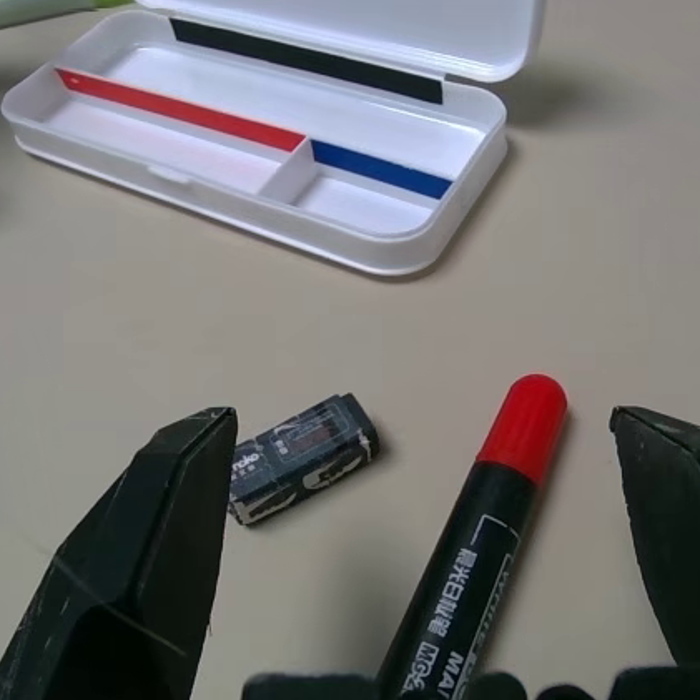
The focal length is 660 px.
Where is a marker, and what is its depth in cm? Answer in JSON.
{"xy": [424, 675], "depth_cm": 13.7}
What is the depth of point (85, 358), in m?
0.21
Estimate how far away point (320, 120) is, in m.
0.26
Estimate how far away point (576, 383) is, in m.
0.19
